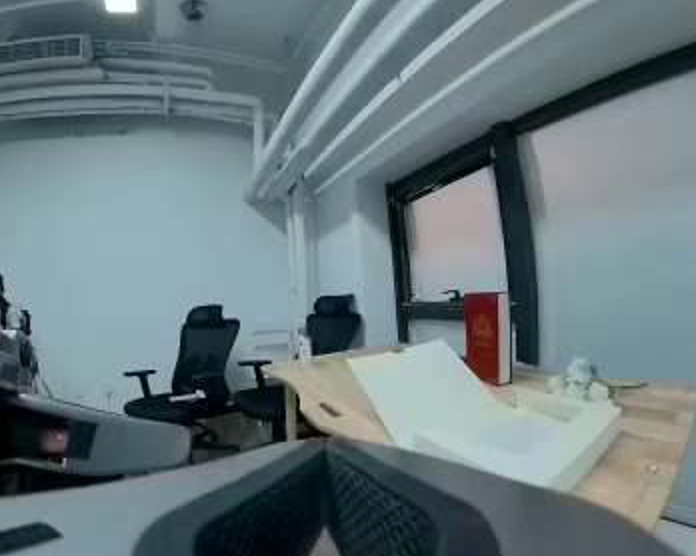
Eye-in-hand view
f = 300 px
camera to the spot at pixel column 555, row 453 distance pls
0.34 meters
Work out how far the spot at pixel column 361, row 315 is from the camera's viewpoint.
1.99 meters
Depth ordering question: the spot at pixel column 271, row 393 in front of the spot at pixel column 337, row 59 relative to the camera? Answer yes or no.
no
